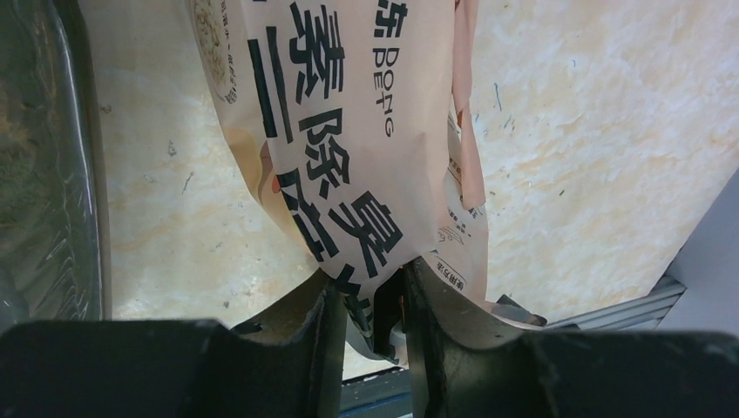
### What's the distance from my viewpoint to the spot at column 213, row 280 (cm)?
29.5 cm or so.

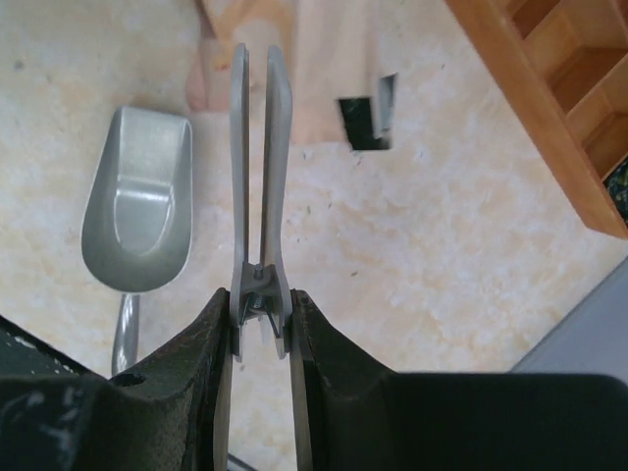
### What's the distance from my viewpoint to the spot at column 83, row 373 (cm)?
36.4 cm or so.

